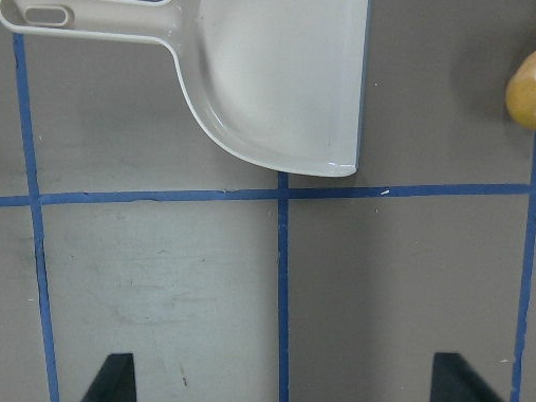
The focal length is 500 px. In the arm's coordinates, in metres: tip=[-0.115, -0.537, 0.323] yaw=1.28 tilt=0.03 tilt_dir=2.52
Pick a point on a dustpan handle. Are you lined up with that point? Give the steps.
Dustpan handle: pixel (26, 11)
Spot straight below the gripper: (265, 218)
Gap right in the image: about -0.177 m
Gap up in the image: about 0.170 m
Image right, in the arm's axes = (cos(yaw), sin(yaw)) = (cos(1.28), sin(1.28)) = (0.287, 0.958)
Image up, in the arm's axes = (-sin(yaw), cos(yaw)) = (-0.958, 0.287)
Move = gap right * image right + gap up * image up = -0.177 * (0.287, 0.958) + 0.170 * (-0.958, 0.287) = (-0.214, -0.121) m
New position = tip + move = (-0.115, -0.537) + (-0.214, -0.121) = (-0.329, -0.658) m
Length of the move = sqrt((-0.214)^2 + (-0.121)^2) = 0.246 m
Lined up (within 0.02 m)? 0.246 >= 0.02, so no
